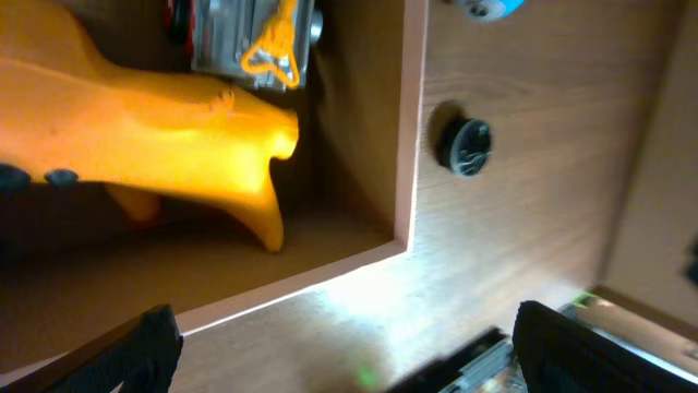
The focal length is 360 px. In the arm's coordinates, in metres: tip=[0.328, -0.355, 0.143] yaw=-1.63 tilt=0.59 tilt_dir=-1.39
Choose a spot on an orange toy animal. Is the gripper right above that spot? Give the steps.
Orange toy animal: pixel (176, 135)
Where the gripper would land: (238, 212)
Offset right in the image ≈ -0.023 m
Offset up in the image ≈ 0.040 m
Image right, in the arm's axes = (cos(yaw), sin(yaw)) = (cos(-1.63), sin(-1.63)) = (-0.059, -0.998)
Image up, in the arm's axes = (-sin(yaw), cos(yaw)) = (0.998, -0.059)
Move = offset right × image right + offset up × image up = -0.023 × (-0.059, -0.998) + 0.040 × (0.998, -0.059) = (0.041, 0.021) m
Goal = tip + move = (0.328, -0.355) + (0.041, 0.021) = (0.369, -0.334) m
Length of the move = √(0.041² + 0.021²) = 0.046 m
Lined up (within 0.02 m)? 0.046 ≥ 0.02, so no
